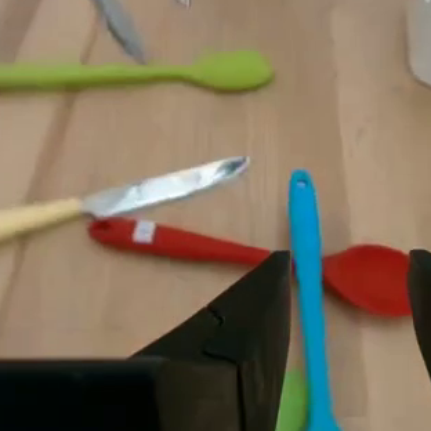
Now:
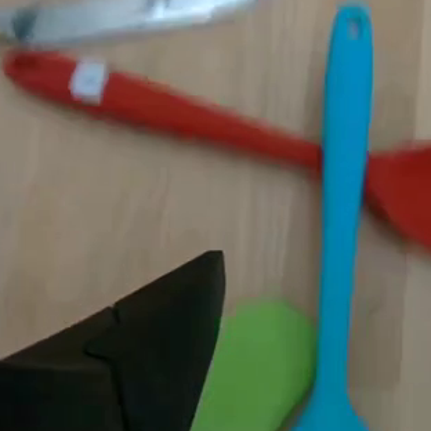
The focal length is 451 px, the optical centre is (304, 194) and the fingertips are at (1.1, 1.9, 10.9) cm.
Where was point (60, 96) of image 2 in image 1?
[126, 244]
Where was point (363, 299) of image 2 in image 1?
[333, 355]
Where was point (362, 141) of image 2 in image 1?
[317, 249]
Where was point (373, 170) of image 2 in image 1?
[327, 265]
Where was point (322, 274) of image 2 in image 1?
[304, 336]
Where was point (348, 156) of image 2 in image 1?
[310, 259]
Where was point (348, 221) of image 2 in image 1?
[316, 298]
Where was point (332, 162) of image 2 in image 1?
[300, 264]
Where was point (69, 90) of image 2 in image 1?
[132, 239]
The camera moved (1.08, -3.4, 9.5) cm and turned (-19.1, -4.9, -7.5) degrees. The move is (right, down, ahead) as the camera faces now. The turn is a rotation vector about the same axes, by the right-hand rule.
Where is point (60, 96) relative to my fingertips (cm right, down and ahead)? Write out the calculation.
In image 1: (126, 244)
Lens distortion: small
With the camera's turn undone = (126, 244) rotated by (19.1, 4.9, 7.5) degrees = (170, 71)
Parallax in x = 170 - 60 = 110 px
Pixels from centre = 170 - 304 = -134 px
Depth = (focal length * move right - pixels from centre * move ahead) / parallax = (451 * 1.08 - (-134) * 9.5) / 110 = (487.08 - (-1273)) / 110 = 1760.08 / 110 = 16.0 cm
Right of the camera = (x - centre x) * depth / focal length = (60 - 304) * 16.0 / 451 = -8.7 cm
Down from the camera = (y - centre y) * depth / focal length = (96 - 194) * 16.0 / 451 = -3.5 cm
From the fingertips = (right, down, depth) - fingertips = (-8.7, -3.5, 16.0) - (1.1, 1.9, 10.9) = (-9.8, -5.4, 5.1) cm
Is that point where the fingertips would close? no
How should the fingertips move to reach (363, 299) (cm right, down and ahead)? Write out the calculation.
In image 1: (333, 355)
Lens distortion: small
With the camera's turn undone = (333, 355) rotated by (19.1, 4.9, 7.5) degrees = (359, 204)
Parallax in y = 204 - 299 = -95 px
Pixels from centre = 204 - 194 = 10 px
Depth = (focal length * move down - pixels from centre * move ahead) / parallax = (451 * (-3.4) - 10 * 9.5) / (-95) = (-1533.4 - 95) / (-95) = -1628.4 / (-95) = 17.1 cm
Right of the camera = (x - centre x) * depth / focal length = (363 - 304) * 17.1 / 451 = 2.2 cm
Down from the camera = (y - centre y) * depth / focal length = (299 - 194) * 17.1 / 451 = 4.0 cm
From the fingertips = (right, down, depth) - fingertips = (2.2, 4.0, 17.1) - (1.1, 1.9, 10.9) = (1.1, 2.1, 6.2) cm
Is that point where the fingertips would close? no
